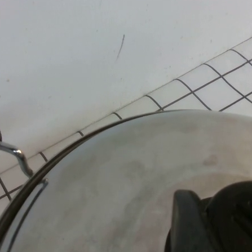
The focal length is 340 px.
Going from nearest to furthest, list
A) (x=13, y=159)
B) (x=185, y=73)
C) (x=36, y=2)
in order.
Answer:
(x=36, y=2) < (x=13, y=159) < (x=185, y=73)

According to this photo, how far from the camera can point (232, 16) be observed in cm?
47.6

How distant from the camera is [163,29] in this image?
40.1cm

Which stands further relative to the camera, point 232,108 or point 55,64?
point 232,108

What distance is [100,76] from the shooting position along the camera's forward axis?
386 millimetres

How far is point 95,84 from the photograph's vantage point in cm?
38.8

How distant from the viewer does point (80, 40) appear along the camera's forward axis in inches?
13.22

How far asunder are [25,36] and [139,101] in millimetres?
220

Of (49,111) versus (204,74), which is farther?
(204,74)

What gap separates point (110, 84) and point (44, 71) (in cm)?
9.5

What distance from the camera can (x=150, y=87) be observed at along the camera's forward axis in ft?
1.51

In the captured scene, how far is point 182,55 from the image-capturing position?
45.8 centimetres

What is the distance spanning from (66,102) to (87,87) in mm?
29

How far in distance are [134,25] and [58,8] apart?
100 mm

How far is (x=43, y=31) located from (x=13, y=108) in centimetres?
8.3

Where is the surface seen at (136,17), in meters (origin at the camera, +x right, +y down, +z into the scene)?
(0.011, -0.114, 0.362)

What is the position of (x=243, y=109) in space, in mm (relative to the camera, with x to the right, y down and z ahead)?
(164, -24, 486)

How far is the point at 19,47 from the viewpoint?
0.30 meters

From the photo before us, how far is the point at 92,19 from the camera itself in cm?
32.8

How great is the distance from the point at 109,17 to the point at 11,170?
0.20m

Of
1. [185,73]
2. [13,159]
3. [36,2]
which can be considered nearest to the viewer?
[36,2]

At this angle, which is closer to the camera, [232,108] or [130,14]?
[130,14]

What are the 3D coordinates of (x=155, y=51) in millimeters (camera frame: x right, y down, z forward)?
(35, -91, 417)
